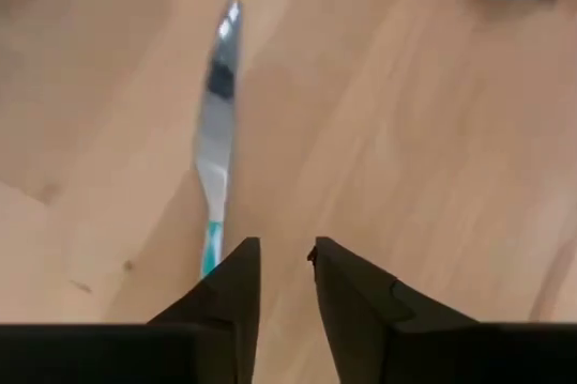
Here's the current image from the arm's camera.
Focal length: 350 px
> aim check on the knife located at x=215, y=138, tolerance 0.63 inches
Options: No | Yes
No
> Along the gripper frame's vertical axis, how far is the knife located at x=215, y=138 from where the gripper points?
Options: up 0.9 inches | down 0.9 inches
up 0.9 inches
